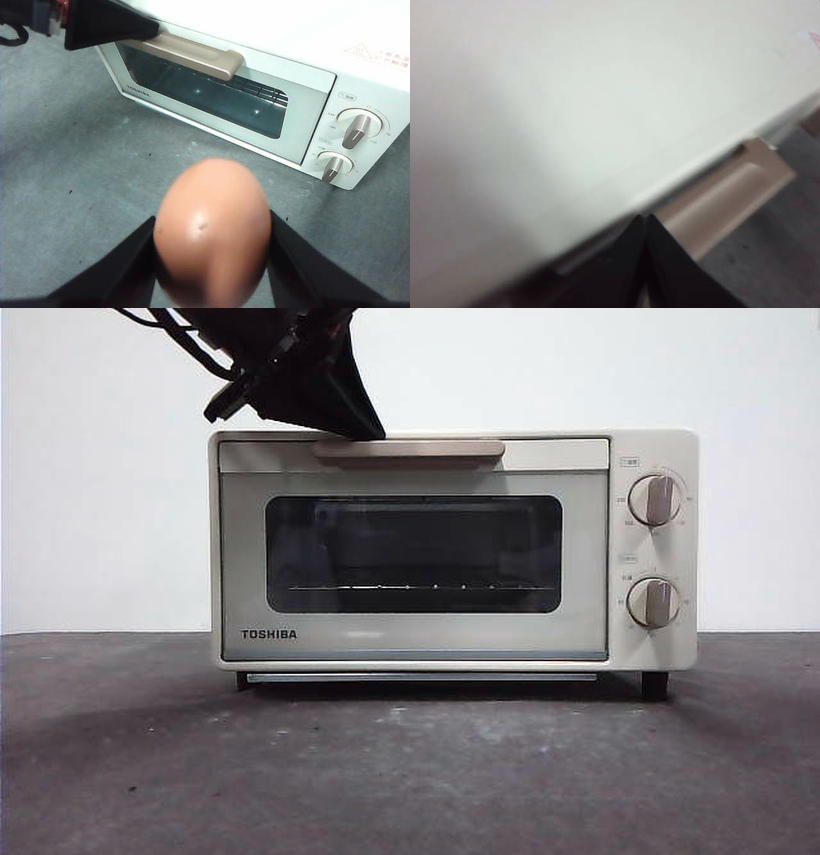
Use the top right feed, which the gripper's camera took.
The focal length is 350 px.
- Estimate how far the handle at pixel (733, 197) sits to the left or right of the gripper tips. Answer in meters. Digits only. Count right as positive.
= 0.037
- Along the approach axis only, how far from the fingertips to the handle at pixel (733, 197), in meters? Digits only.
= 0.027
